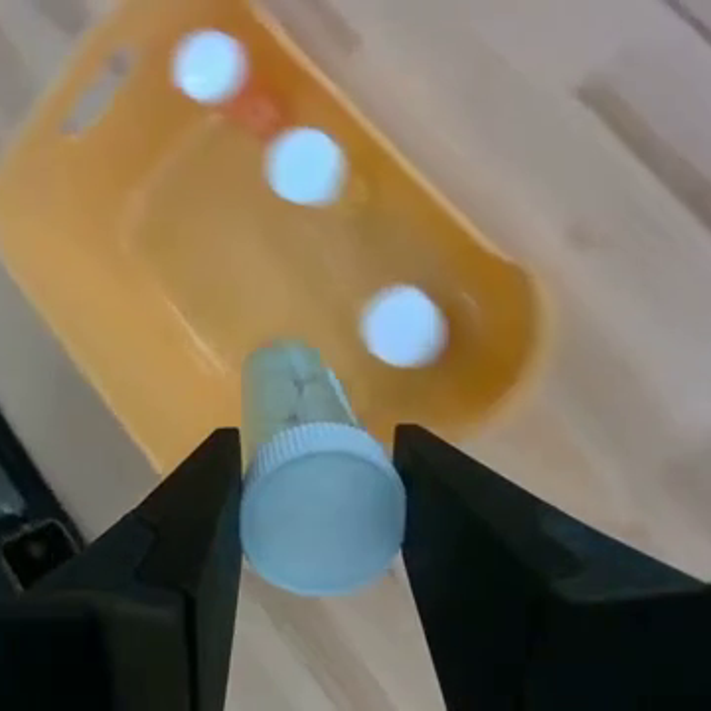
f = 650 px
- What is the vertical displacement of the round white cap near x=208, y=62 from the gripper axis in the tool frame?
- up 72 mm
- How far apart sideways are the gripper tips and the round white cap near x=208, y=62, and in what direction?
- left 34 mm
